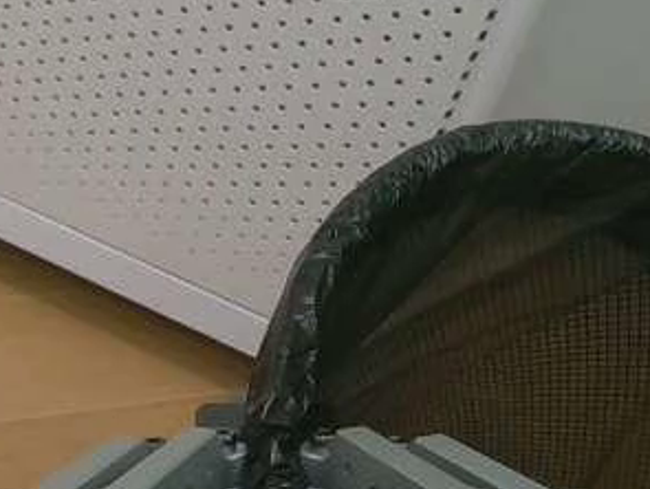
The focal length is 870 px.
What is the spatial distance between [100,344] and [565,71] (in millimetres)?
640

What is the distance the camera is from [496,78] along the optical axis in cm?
57.2

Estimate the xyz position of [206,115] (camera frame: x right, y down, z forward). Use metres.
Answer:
(-0.086, -0.092, 0.615)

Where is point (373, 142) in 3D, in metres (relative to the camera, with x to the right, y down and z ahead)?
(0.031, -0.069, 0.590)

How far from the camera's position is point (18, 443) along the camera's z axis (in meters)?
0.644

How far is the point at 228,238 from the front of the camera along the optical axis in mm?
662

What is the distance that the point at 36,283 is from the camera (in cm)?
78.4

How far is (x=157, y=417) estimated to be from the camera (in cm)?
70.7

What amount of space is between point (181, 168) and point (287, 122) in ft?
0.317

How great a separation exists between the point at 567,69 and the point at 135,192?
605 mm

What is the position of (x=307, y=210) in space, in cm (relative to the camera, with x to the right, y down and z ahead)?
(-1.4, -2.5, 63.1)

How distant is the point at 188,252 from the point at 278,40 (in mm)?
193

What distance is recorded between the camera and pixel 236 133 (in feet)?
2.016

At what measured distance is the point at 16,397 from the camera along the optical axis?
67.7cm

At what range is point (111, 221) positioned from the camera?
0.689m

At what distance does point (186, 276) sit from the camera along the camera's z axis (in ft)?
2.275

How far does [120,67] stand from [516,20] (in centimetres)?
27.4
